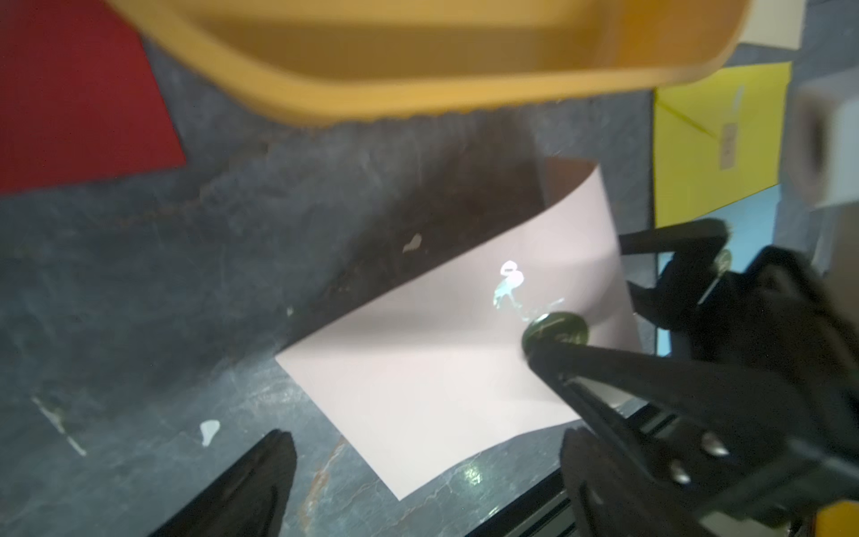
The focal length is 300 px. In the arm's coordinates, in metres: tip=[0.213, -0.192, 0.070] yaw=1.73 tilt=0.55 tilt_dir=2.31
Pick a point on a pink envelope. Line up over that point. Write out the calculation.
Pink envelope: pixel (417, 381)
Where the gripper would land: (381, 375)
Error right in the picture ≈ 0.015 m
Error up in the picture ≈ -0.005 m
Picture right, in the arm's axes = (cos(yaw), sin(yaw)) = (cos(1.73), sin(1.73)) = (-0.159, 0.987)
Picture up, in the arm's axes = (-sin(yaw), cos(yaw)) = (-0.987, -0.159)
Move = error right × picture right + error up × picture up = 0.015 × (-0.159, 0.987) + (-0.005) × (-0.987, -0.159) = (0.003, 0.016) m
Goal = tip + move = (0.213, -0.192) + (0.003, 0.016) = (0.216, -0.176) m
Distance to move = √(0.003² + 0.016²) = 0.016 m
Lined up before moving (within 0.02 m)? 0.016 < 0.02, so yes
